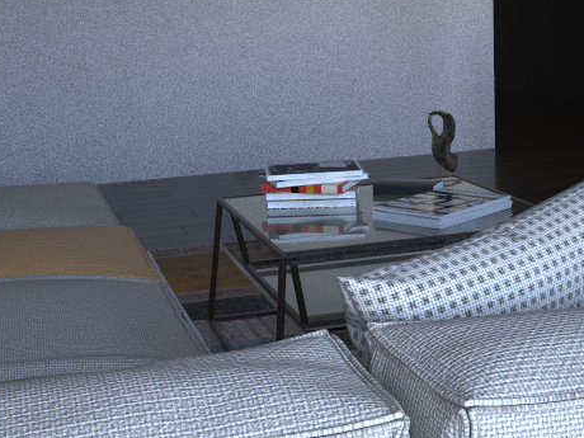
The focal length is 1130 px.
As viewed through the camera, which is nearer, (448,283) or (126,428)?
(126,428)

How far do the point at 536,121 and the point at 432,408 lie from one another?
6.88m

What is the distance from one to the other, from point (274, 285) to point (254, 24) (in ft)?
10.7

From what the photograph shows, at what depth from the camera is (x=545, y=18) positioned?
9040 millimetres

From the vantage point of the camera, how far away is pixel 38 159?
597 cm

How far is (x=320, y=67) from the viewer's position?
6270mm

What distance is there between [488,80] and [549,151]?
548mm

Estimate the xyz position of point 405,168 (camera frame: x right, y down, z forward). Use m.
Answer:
(0.61, -0.28, 6.09)

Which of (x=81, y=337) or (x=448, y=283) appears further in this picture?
(x=81, y=337)

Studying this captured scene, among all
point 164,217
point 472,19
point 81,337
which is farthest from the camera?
point 472,19

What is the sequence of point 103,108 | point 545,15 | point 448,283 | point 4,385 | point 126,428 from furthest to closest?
point 545,15 > point 103,108 > point 448,283 > point 4,385 > point 126,428

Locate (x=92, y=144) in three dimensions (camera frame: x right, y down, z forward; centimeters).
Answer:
(-107, -40, 603)

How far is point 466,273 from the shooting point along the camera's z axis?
51.6 inches

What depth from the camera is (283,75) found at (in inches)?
245

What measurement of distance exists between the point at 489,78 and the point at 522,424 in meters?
5.69

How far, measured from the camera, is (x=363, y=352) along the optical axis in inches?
52.7

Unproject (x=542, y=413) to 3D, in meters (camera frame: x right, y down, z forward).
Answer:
(0.23, 0.18, 1.02)

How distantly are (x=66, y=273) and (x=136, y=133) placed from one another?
11.7ft

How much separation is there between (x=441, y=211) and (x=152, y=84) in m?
3.50

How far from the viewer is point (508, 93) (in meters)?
9.56

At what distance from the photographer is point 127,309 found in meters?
2.26

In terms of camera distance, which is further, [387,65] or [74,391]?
[387,65]

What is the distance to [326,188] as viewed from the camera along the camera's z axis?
3048 mm
